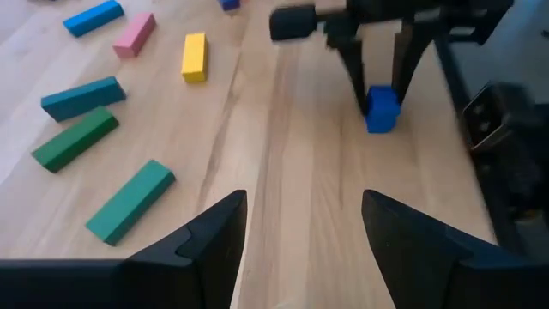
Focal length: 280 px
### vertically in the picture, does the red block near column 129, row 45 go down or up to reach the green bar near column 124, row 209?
down

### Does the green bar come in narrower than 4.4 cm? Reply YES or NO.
YES

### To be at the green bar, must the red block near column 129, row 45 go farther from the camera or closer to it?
closer

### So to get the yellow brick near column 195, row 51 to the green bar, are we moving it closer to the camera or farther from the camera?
closer

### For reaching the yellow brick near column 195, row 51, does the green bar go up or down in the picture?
up

